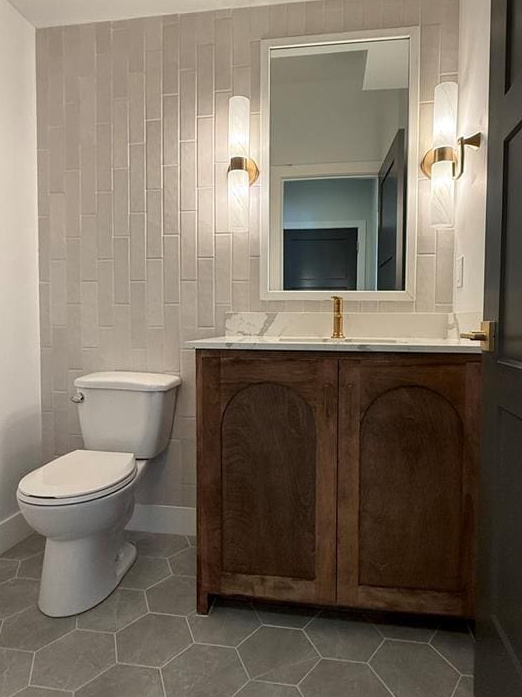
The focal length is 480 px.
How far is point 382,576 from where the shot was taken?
1.48 meters

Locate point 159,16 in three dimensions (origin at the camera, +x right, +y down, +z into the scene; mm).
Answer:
(-444, -1454, 2062)

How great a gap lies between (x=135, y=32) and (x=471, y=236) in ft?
5.55

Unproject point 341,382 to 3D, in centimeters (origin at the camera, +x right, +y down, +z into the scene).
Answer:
(25, 10, 146)

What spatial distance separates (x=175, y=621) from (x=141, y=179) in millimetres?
1756

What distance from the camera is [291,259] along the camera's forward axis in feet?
6.69

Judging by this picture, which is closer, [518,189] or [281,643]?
[518,189]

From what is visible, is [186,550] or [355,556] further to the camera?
[186,550]

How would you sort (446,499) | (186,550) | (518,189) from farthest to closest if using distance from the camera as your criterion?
(186,550) → (446,499) → (518,189)

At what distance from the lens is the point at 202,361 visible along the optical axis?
154 cm

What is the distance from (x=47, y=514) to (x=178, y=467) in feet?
2.38

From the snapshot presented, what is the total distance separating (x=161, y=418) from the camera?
6.60 ft

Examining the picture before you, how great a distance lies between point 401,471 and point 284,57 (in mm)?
1730

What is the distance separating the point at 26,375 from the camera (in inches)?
86.4

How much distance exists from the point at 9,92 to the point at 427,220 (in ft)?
6.08

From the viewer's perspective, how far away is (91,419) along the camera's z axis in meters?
2.00

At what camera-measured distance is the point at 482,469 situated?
3.95 feet

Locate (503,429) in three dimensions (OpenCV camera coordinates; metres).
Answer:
(0.54, 0.18, 1.06)

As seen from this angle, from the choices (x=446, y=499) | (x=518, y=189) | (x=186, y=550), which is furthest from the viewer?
(x=186, y=550)

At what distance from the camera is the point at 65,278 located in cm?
223

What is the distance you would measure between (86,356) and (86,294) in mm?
288

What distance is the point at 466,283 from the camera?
173cm
